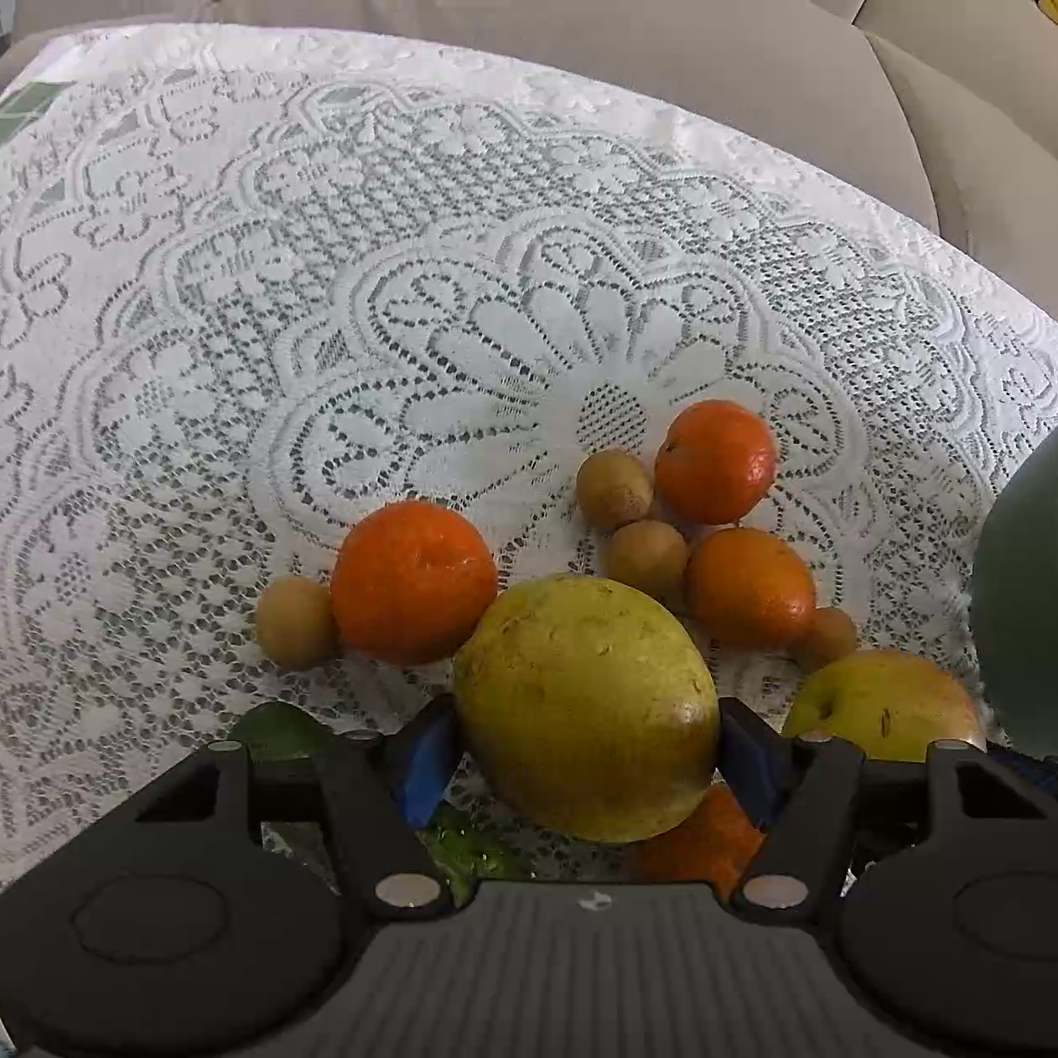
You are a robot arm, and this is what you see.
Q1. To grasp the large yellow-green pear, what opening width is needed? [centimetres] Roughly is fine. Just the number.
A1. 5

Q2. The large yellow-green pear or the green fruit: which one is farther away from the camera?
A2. green fruit

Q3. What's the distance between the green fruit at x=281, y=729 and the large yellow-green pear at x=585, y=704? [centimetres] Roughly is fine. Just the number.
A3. 9

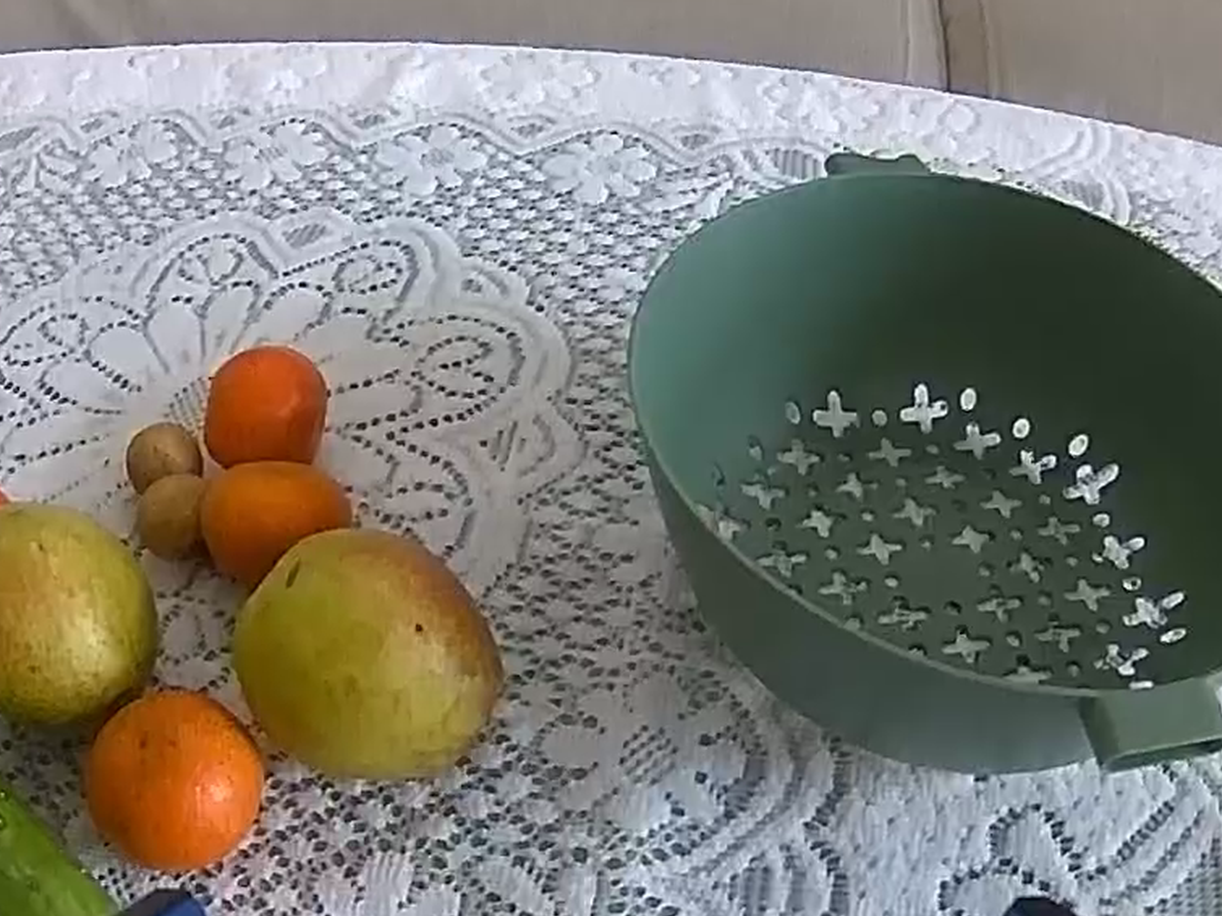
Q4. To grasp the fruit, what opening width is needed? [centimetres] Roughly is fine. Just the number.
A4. 7

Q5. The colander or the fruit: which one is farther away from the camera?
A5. colander

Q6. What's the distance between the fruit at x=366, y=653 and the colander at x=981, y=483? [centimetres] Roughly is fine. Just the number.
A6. 22

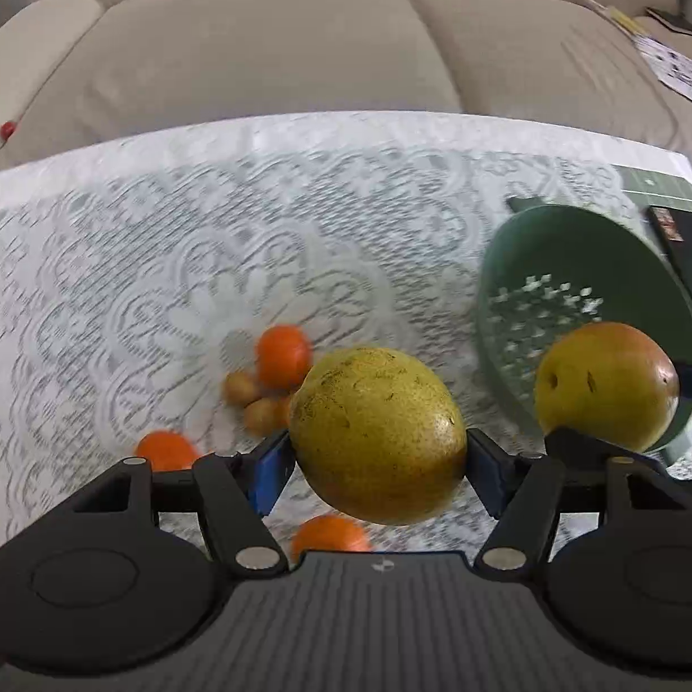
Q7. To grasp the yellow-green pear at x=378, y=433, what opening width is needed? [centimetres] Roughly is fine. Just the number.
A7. 5

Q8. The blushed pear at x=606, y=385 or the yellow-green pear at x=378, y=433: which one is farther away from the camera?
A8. blushed pear

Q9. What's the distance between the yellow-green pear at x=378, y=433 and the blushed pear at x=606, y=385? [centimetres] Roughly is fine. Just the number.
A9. 9

